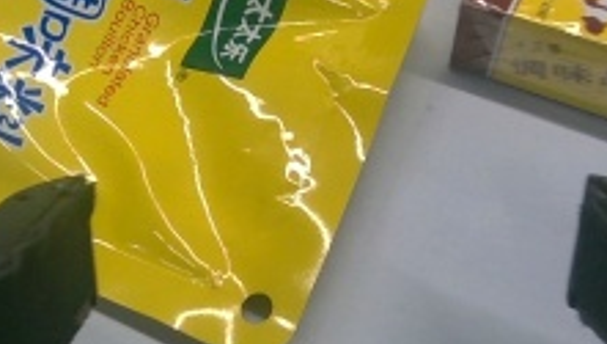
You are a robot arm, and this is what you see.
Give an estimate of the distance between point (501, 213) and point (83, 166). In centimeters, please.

10.0 centimetres

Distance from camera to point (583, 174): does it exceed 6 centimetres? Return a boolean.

True

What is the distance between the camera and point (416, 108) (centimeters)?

15.7 centimetres

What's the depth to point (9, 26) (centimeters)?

15.8 centimetres

